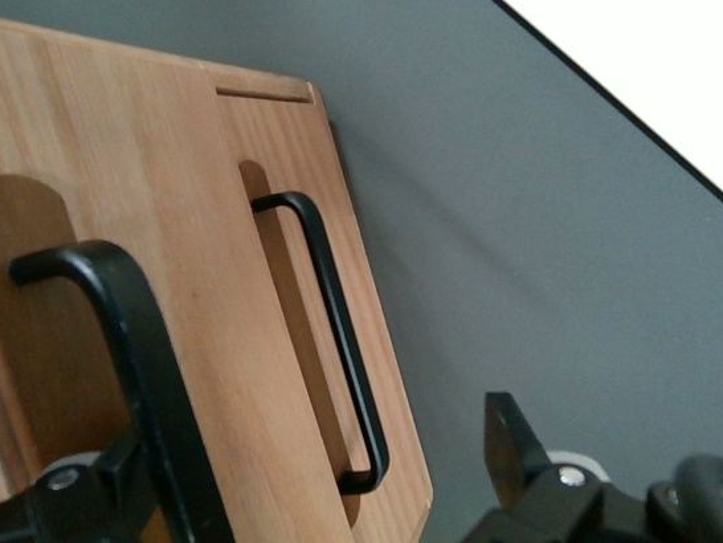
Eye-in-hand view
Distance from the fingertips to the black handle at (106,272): 74 millimeters.
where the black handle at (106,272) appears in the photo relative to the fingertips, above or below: Above.
